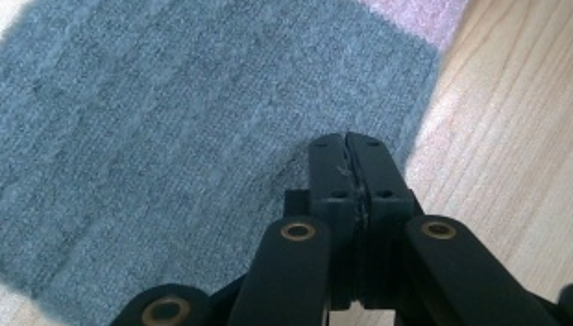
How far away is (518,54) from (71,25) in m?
0.130

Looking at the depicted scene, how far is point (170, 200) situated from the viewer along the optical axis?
10.8 centimetres

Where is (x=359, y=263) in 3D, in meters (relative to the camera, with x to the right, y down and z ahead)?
(0.015, 0.021, 0.082)

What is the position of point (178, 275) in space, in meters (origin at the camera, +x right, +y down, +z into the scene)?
(-0.028, 0.030, 0.107)

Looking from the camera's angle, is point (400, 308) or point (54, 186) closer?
point (400, 308)

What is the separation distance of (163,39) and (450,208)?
9.4cm

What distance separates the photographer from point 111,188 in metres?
0.107

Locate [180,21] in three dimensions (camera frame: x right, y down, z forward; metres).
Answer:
(-0.029, -0.039, 0.113)

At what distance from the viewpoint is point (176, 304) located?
0.062 m

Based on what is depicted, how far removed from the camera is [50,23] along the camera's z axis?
110 mm

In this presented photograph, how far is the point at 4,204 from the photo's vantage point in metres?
0.105

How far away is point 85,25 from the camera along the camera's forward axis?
0.111m

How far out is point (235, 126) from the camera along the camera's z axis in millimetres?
112

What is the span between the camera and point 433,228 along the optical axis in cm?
7.4

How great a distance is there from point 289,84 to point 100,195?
0.058m

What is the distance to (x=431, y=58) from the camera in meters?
0.119

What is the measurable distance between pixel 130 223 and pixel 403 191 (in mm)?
71

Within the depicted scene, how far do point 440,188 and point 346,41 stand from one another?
0.051 m

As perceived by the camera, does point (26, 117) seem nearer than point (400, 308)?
No

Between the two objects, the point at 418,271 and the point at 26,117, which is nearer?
the point at 418,271

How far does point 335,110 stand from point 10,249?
92 millimetres
